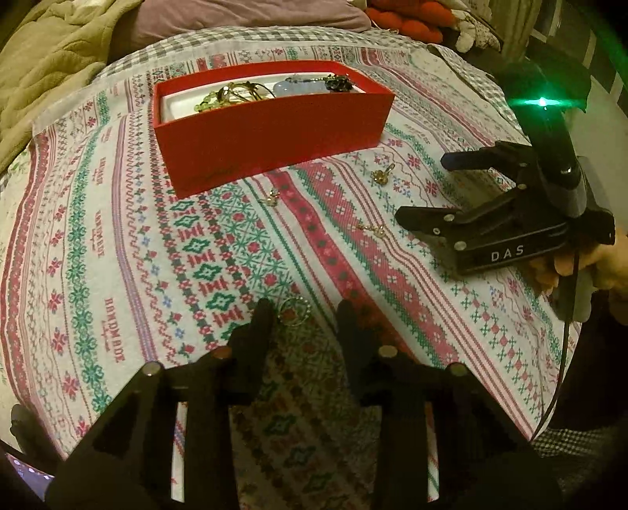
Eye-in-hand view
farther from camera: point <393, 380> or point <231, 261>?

Point <231, 261>

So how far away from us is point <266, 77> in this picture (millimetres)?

~178 mm

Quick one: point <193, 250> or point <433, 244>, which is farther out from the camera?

Point <433, 244>

